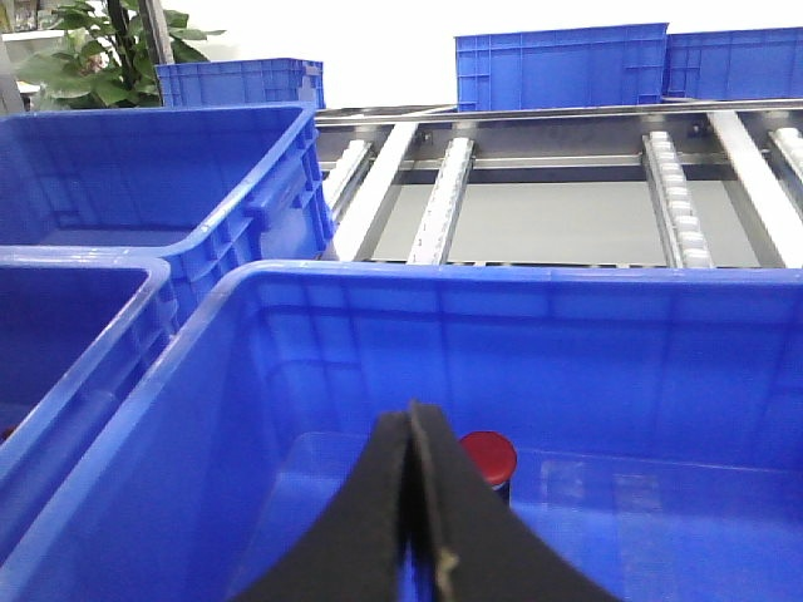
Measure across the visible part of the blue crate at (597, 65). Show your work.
Actual size ~ 42.9 cm
Edge pixels: (456, 72), (662, 63)
Size in the image = sqrt((662 - 456)**2 + (72 - 63)**2) = 206 px
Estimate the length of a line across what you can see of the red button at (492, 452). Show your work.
Actual size ~ 3.4 cm
Edge pixels: (477, 431), (510, 477)
Size in the image = sqrt((510 - 477)**2 + (477 - 431)**2) = 57 px
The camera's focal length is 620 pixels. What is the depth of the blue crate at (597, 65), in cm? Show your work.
Depth = focal length * actual size / size in the image = 620 * 42.9 / 206 = 129.1 cm
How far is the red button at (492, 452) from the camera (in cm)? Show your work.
Depth = focal length * actual size / size in the image = 620 * 3.4 / 57 = 37.0 cm
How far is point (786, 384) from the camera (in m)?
0.385
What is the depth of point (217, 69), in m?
1.824
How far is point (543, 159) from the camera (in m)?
1.039
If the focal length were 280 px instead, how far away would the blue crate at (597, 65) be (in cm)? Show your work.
Depth = focal length * actual size / size in the image = 280 * 42.9 / 206 = 58.3 cm
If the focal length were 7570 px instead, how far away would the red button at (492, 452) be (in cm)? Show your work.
Depth = focal length * actual size / size in the image = 7570 * 3.4 / 57 = 451.5 cm
